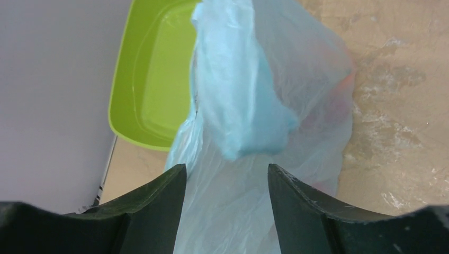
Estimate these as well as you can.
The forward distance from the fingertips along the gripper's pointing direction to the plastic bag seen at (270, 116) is 0.03 m.
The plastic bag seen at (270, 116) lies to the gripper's right.
